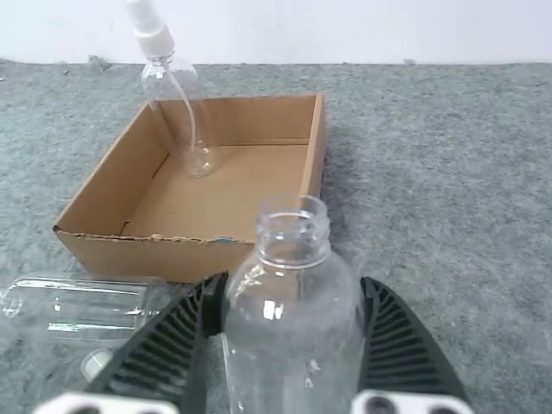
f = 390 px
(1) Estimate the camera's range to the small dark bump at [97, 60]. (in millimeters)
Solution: Roughly 527 millimetres from the viewpoint.
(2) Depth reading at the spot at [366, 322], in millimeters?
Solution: I'd say 107 millimetres.
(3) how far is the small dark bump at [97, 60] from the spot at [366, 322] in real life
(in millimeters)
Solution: About 552 millimetres apart.
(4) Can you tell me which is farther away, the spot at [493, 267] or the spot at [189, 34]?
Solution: The spot at [189, 34] is farther.
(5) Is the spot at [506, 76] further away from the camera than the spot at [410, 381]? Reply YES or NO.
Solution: YES
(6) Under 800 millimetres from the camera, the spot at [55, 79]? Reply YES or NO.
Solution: YES
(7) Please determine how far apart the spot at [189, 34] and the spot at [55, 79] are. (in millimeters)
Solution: Estimated: 202 millimetres.
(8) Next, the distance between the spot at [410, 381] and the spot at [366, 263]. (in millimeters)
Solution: About 172 millimetres.
